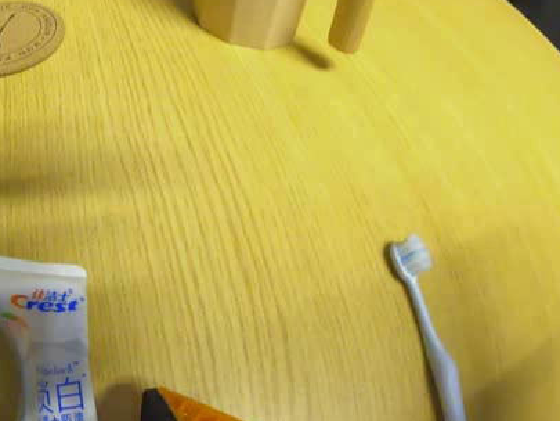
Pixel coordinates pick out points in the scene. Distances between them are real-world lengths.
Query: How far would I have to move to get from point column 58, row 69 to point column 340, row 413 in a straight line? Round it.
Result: 25 centimetres.
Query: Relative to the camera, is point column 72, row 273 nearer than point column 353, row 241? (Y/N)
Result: Y.
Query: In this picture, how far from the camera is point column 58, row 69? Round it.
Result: 22 centimetres.
